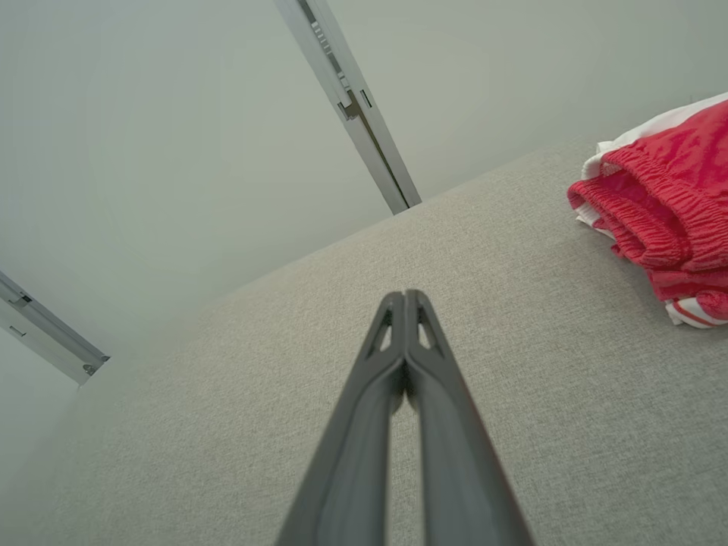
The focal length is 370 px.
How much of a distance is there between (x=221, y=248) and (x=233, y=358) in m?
0.557

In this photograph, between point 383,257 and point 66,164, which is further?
point 66,164

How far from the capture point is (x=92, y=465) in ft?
1.370

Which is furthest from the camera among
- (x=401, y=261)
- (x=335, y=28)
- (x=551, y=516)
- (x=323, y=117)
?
(x=323, y=117)

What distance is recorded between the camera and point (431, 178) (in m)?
0.792

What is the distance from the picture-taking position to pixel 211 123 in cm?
76.2

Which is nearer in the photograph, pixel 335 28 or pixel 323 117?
pixel 335 28

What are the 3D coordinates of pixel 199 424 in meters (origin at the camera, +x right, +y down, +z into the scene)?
(-0.158, 0.146, 0.370)

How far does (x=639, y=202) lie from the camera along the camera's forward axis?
20.9 centimetres

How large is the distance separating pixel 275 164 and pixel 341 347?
22.44 inches

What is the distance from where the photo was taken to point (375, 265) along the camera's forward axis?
1.396ft

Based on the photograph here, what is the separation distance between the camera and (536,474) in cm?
19.5

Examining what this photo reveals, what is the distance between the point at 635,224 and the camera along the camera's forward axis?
8.04 inches

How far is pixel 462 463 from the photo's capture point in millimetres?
58

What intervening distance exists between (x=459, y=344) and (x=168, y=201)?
804 millimetres

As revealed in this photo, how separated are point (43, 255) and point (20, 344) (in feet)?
0.726

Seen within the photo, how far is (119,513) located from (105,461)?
0.091 metres

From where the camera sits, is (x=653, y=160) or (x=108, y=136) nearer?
(x=653, y=160)

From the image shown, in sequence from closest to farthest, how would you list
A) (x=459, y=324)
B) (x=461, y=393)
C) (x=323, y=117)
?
(x=461, y=393) < (x=459, y=324) < (x=323, y=117)

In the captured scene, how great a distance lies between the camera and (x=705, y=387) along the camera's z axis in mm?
180

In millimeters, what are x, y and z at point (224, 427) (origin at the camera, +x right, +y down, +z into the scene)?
(-125, 140, 346)

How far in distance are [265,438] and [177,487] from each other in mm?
91

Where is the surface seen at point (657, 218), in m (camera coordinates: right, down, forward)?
(0.169, -0.032, 0.200)
